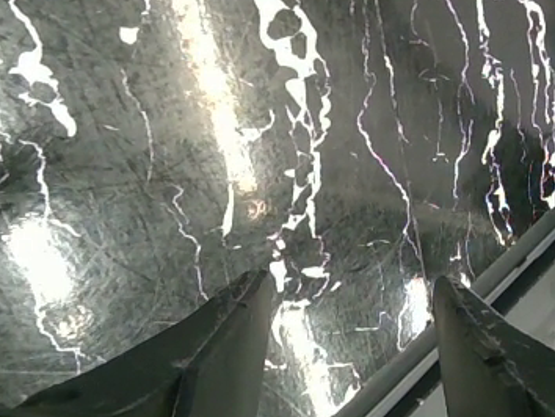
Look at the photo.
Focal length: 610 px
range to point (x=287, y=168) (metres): 0.249
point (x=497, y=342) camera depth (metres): 0.094
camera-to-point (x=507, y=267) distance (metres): 0.382
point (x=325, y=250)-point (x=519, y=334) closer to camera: point (x=519, y=334)
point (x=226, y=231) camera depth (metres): 0.237
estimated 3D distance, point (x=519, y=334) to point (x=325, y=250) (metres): 0.175
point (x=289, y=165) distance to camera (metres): 0.250
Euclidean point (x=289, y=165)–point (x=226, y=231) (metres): 0.038
